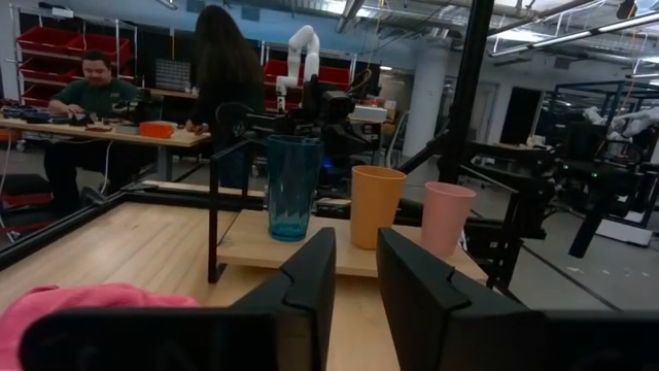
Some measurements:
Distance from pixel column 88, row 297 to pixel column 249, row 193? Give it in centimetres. approx 48.8 cm
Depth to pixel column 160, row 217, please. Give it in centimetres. The camera is 65.9 cm from pixel column 160, row 217.
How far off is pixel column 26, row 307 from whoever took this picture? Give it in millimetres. It's 345 mm away.
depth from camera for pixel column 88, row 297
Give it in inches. Maybe 13.4 in.
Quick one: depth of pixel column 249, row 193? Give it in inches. The camera is 32.1 in from pixel column 249, row 193.
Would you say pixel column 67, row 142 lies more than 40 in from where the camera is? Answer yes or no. Yes.
